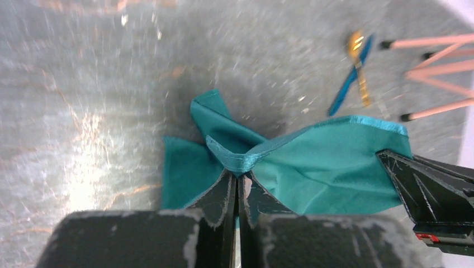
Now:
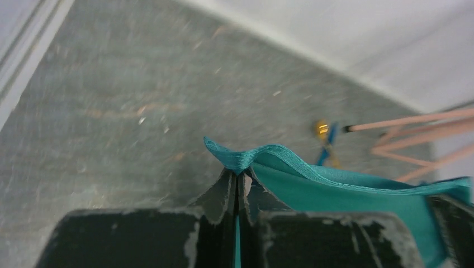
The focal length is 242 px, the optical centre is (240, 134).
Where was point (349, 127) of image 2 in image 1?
[387, 43]
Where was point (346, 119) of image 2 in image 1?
[386, 32]
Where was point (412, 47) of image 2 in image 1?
out of view
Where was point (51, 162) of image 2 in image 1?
[6, 75]
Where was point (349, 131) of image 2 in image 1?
[387, 48]
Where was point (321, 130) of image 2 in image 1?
[354, 46]
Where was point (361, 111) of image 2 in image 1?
[407, 22]
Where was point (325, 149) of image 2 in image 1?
[354, 70]
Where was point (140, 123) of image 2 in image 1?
[123, 22]
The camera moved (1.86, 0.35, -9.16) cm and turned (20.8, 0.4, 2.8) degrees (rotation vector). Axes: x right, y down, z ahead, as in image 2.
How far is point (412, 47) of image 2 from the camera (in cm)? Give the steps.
Match in image 1: out of view, so can't triangulate
Estimated depth ≈ 63.6 cm
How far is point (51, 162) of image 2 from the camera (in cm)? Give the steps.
Match in image 1: (6, 75)
Lens distortion: small
Corrected for the turn = (6, 75) rotated by (-20.8, -0.4, -2.8) degrees = (5, 175)
Disparity in x = 5 - 51 = -46 px
Pixels from centre = 5 - 240 = -235 px
Depth = (focal length × move right - pixels from centre × move ahead) / disparity = (242 × 1.86 - (-235) × (-9.16)) / (-46) = (450.12 - 2152.6) / (-46) = -1702.48 / (-46) = 37.0 cm
